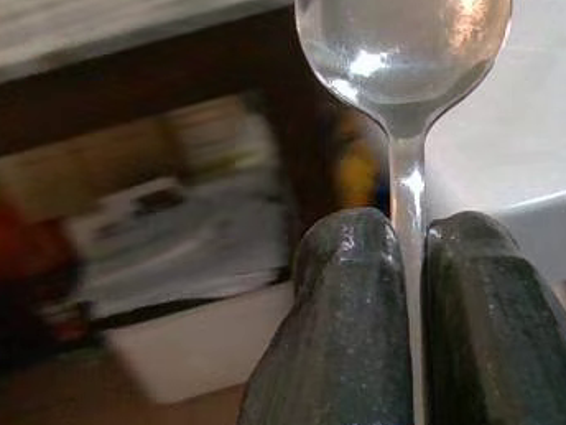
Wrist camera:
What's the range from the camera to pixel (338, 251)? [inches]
Maybe 3.4 inches.
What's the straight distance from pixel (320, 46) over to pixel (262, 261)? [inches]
35.7 inches
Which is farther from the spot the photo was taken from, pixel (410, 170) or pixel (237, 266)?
I think pixel (237, 266).
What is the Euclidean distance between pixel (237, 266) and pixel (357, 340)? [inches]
Around 38.2 inches.
